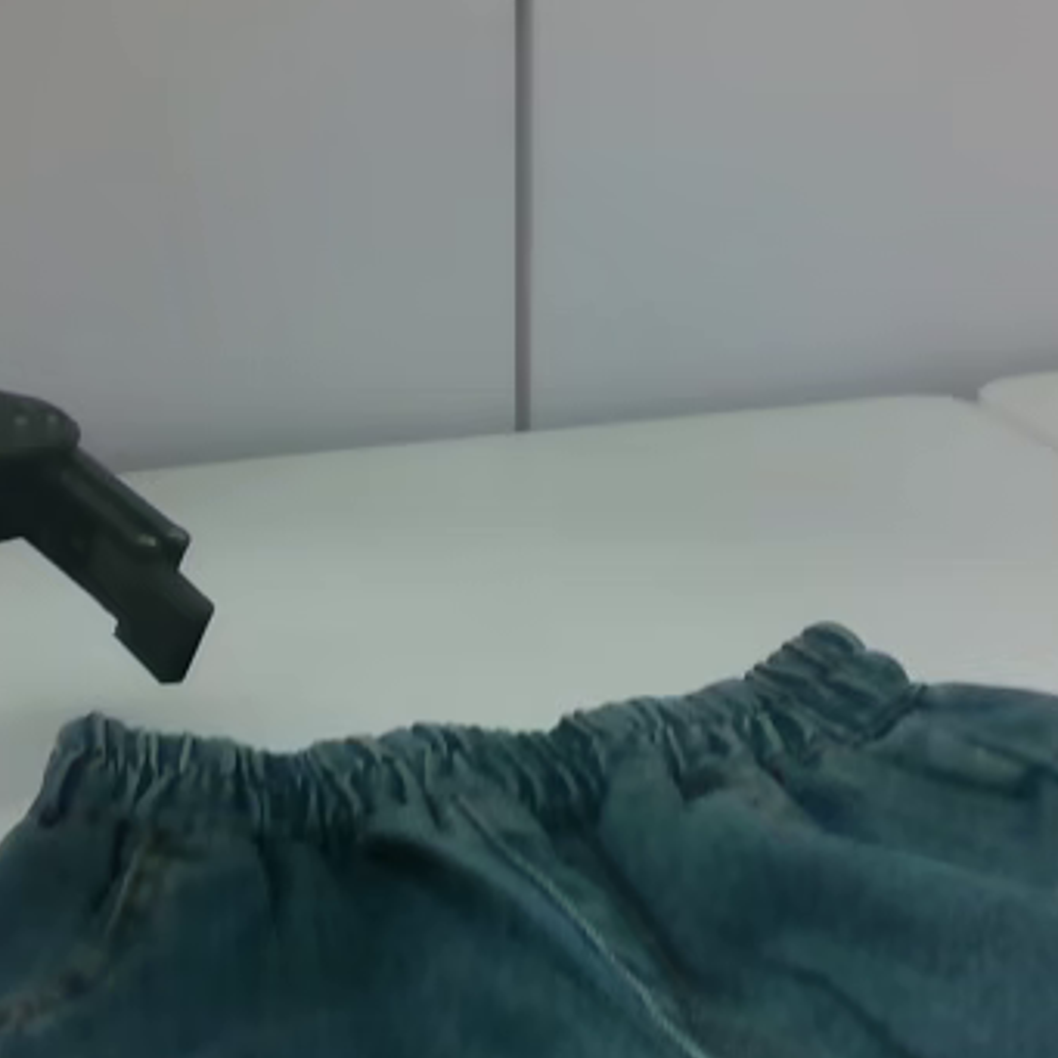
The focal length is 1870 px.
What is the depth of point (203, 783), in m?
0.49
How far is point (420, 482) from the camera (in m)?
0.77
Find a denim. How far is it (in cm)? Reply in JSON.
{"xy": [823, 1044], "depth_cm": 40.4}
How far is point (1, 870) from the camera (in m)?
0.47
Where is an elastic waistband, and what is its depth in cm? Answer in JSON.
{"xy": [823, 687], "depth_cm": 53.1}
